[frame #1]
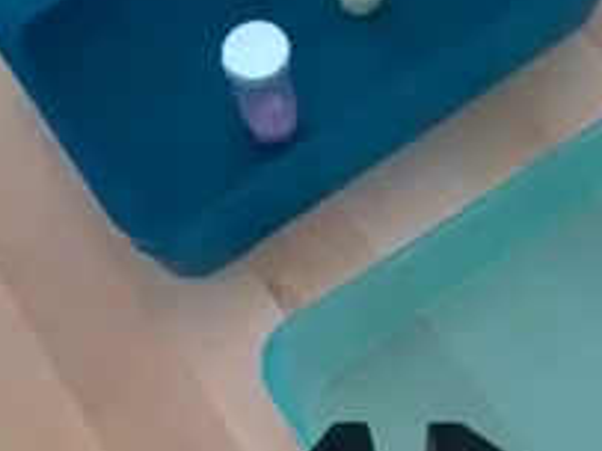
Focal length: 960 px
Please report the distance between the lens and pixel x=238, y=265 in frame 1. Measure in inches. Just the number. 16.3
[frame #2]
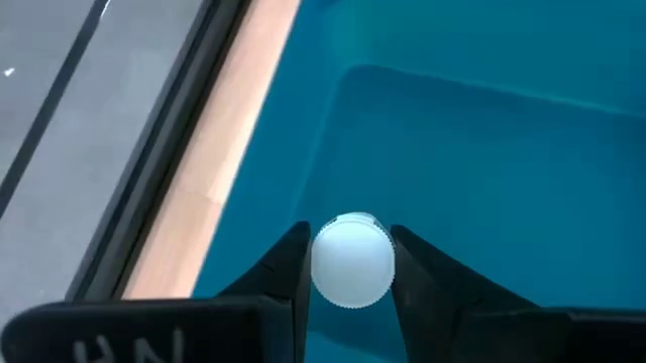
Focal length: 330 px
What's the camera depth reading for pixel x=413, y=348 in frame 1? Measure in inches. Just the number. 15.3
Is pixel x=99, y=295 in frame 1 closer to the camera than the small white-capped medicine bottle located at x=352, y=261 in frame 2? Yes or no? no
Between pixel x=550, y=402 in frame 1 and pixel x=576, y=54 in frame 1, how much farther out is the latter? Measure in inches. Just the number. 2.8
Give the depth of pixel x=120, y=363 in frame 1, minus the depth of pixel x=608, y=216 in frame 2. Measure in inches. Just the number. 9.0
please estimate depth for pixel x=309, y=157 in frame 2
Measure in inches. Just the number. 7.5
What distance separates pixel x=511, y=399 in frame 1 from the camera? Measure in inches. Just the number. 14.8
